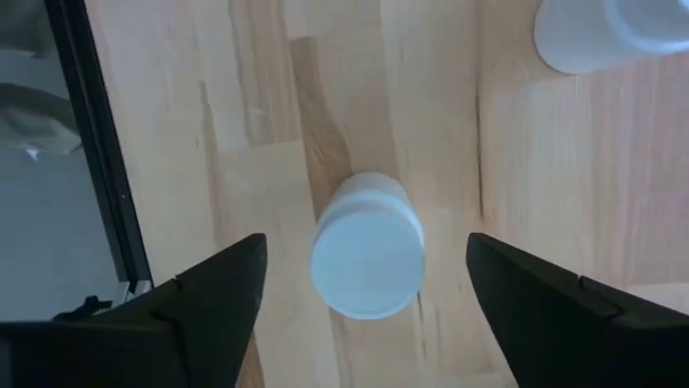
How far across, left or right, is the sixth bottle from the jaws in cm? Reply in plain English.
Looks like 0.3 cm left.
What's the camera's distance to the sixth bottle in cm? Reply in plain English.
It's 10.1 cm away.
